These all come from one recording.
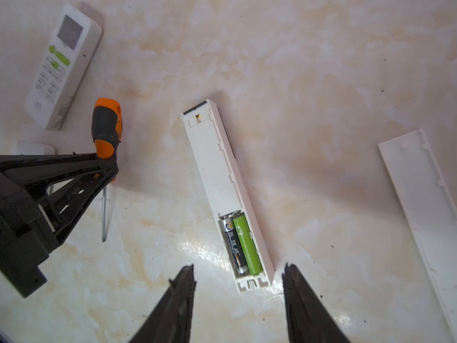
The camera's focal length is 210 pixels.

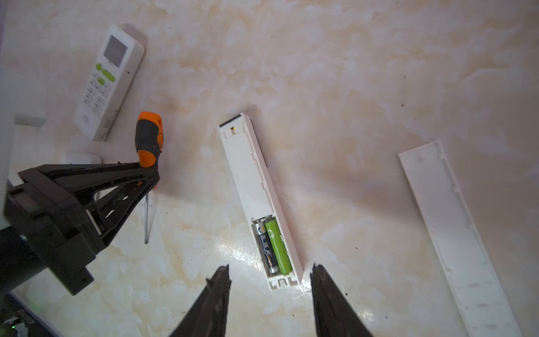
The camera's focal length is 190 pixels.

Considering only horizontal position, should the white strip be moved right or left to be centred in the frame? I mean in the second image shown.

Left

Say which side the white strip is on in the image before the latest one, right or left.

Right

